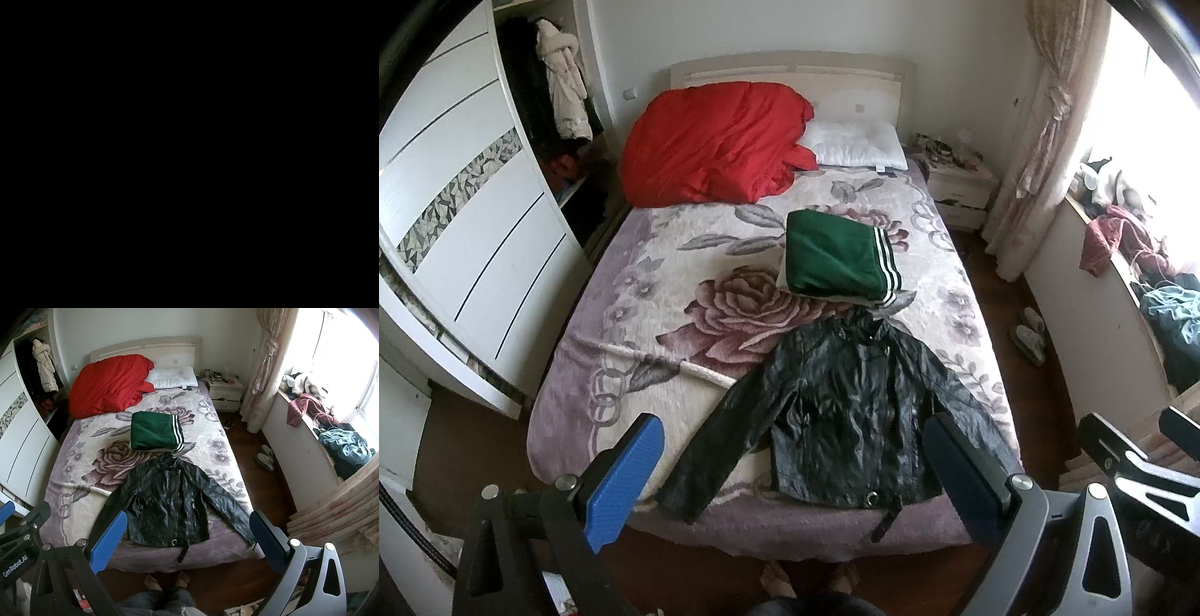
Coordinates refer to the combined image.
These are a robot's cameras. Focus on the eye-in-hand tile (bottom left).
the spot at (197, 373) distance from lens:
1618 millimetres
the white pillow at pixel (175, 378) distance from lens:
1366 millimetres
the spot at (254, 403) distance from lens:
1566 millimetres
